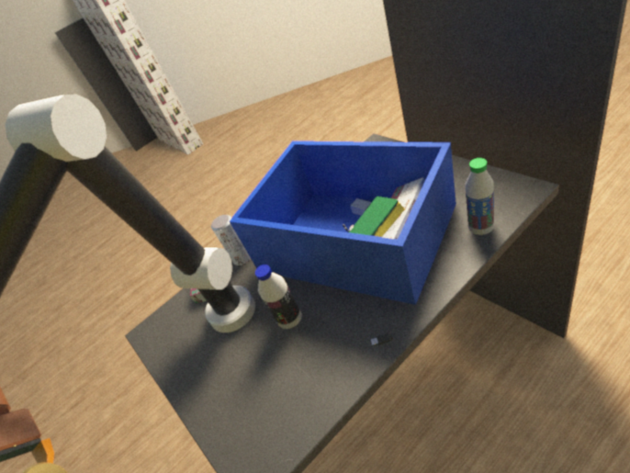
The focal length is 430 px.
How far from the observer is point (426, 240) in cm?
86.5

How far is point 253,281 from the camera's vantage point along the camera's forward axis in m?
1.044

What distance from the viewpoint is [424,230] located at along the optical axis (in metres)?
0.846

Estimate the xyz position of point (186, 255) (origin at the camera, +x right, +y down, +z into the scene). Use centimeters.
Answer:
(-23.9, 3.6, 80.6)

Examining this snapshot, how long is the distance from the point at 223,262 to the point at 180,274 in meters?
0.088

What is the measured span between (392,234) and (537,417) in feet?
3.127

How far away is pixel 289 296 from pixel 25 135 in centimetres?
51.5

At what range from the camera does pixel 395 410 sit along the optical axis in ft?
5.043

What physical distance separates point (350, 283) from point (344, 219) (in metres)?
0.238

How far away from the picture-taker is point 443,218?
0.946 m

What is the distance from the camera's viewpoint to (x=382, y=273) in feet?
2.736

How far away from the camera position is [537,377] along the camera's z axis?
1.477 m

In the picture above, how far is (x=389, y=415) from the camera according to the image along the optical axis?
152.9 centimetres

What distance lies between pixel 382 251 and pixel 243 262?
42.8cm

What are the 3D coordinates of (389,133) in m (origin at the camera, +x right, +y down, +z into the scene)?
(0.479, -0.657, 2.820)

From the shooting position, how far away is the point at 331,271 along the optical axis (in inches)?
35.88

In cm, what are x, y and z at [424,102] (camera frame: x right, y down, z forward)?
(32.8, -40.1, 132.3)
